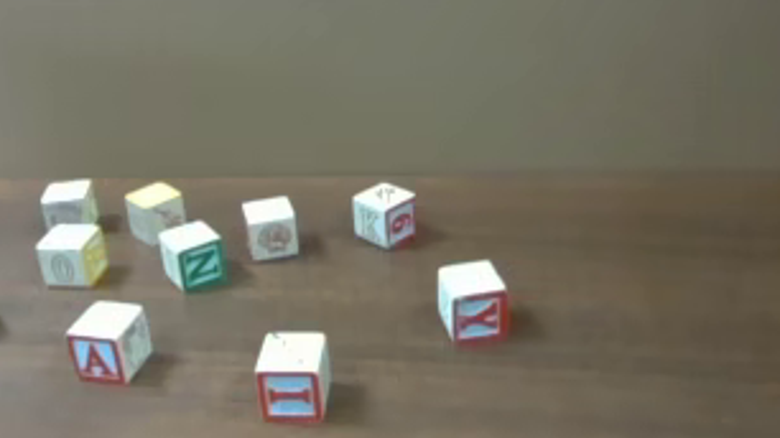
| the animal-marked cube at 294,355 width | 3.4 cm |
